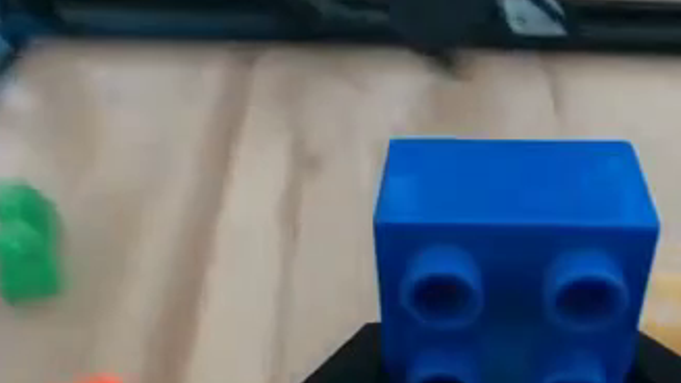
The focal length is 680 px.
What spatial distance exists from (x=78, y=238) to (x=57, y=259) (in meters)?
0.030

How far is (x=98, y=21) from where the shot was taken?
0.570 metres

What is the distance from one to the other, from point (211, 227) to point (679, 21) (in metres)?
0.436

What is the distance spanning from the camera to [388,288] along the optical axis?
3.30 inches

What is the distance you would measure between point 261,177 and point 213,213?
0.041 m

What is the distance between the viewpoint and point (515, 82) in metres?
0.524

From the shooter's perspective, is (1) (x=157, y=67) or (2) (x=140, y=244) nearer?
(2) (x=140, y=244)

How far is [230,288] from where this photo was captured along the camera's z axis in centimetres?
37.6

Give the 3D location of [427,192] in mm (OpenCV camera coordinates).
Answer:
(11, 0, 82)

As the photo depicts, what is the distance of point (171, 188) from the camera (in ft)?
1.442

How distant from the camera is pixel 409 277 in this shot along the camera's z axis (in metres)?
0.079

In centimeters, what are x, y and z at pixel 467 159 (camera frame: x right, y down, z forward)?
(1.7, -0.4, 8.8)

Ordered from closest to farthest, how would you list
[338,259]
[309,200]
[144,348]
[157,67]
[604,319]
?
1. [604,319]
2. [144,348]
3. [338,259]
4. [309,200]
5. [157,67]

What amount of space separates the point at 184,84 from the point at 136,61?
2.09 inches

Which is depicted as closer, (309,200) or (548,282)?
(548,282)

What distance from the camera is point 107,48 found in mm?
567

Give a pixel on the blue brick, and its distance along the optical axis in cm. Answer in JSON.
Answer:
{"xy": [517, 336], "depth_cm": 8.4}

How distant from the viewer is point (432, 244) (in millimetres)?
79
